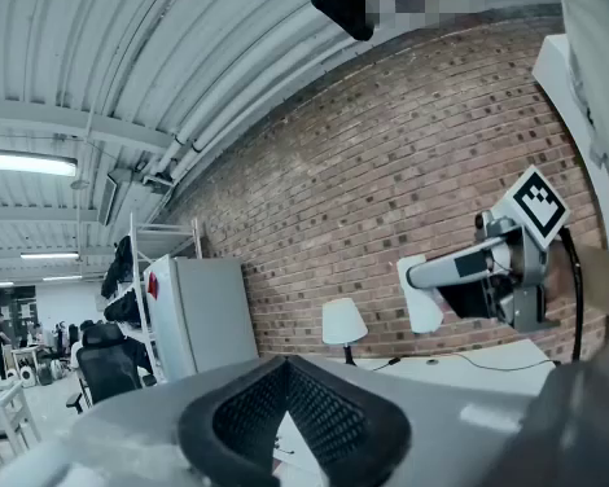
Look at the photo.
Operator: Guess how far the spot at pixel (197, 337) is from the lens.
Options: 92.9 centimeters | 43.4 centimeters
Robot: 92.9 centimeters
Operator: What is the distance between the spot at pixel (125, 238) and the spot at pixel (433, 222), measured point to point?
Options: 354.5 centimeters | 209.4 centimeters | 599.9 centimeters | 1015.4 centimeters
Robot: 209.4 centimeters
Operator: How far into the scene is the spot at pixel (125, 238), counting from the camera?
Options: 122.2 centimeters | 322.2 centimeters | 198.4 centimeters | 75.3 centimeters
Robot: 122.2 centimeters
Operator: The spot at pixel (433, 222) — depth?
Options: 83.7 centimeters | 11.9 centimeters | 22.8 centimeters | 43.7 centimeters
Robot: 83.7 centimeters
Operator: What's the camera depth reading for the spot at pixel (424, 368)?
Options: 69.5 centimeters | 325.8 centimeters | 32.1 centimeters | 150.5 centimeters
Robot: 69.5 centimeters
